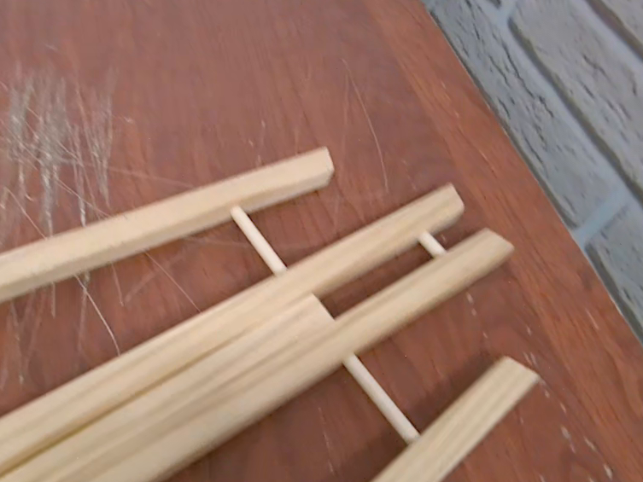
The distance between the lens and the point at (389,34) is 42.5 cm.
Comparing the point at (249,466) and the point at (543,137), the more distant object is the point at (543,137).
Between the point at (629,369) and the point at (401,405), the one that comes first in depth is the point at (401,405).
